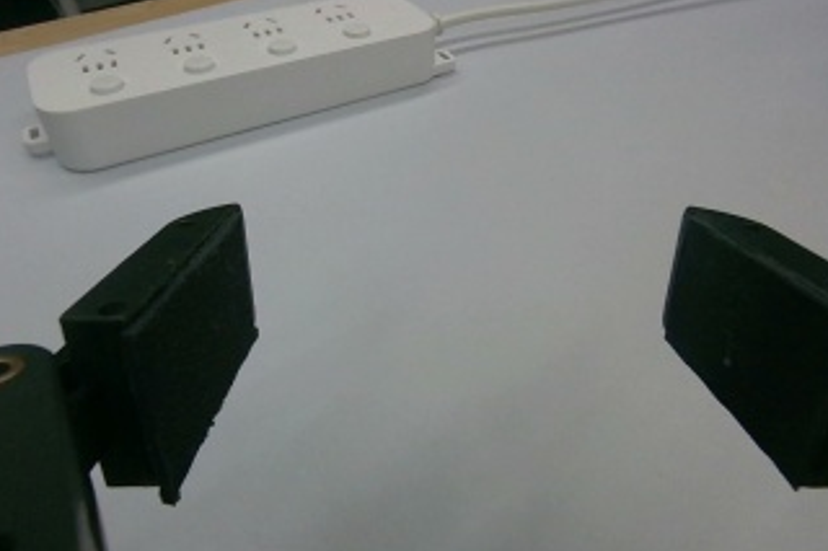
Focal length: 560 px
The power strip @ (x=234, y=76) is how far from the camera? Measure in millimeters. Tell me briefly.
From the viewpoint of this photo, the power strip @ (x=234, y=76) is 264 mm away.
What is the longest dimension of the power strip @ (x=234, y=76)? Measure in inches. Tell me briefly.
Along its longest axis, the power strip @ (x=234, y=76) measures 7.7 in.
